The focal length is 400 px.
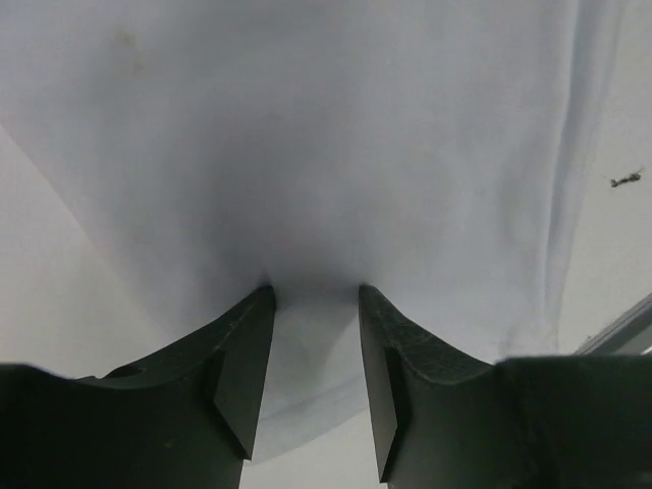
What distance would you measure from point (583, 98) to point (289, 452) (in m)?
0.208

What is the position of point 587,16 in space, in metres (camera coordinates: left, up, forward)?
(-0.073, 0.066, 0.111)

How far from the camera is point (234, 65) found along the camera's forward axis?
4.03 inches

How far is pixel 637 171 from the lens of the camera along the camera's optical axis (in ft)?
0.479

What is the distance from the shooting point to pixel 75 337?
0.144 m

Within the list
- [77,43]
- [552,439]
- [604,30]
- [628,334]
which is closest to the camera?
[552,439]

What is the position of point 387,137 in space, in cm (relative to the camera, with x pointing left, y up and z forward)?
(-1.8, 3.4, 12.1)

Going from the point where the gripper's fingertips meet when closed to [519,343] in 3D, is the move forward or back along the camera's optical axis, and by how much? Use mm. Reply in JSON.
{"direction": "forward", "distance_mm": 43}

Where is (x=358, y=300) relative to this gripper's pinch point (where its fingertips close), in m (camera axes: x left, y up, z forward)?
(-0.017, -0.003, 0.008)

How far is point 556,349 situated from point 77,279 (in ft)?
0.705

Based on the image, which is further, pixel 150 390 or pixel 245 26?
pixel 245 26

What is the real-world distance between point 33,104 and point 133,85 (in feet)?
0.083

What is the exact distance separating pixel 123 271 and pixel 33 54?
2.59 inches

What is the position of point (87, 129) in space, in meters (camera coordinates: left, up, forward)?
(0.064, 0.032, 0.105)

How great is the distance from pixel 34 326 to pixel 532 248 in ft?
0.615

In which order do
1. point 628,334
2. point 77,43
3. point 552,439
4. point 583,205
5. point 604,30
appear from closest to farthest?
point 552,439 < point 77,43 < point 604,30 < point 583,205 < point 628,334

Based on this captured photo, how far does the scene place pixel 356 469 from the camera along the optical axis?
0.234 meters

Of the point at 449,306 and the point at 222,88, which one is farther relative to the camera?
the point at 449,306

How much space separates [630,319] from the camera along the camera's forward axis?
0.647 feet

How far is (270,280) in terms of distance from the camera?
146mm

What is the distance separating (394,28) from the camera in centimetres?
10.4

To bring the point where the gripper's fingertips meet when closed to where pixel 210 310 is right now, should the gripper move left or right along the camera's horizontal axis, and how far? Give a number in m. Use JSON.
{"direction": "left", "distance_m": 0.038}

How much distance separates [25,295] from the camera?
131mm

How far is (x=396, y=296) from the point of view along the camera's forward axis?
160 millimetres

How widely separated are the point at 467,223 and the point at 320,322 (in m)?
0.068

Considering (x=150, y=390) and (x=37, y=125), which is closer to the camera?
(x=150, y=390)

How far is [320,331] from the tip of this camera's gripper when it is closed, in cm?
2.3
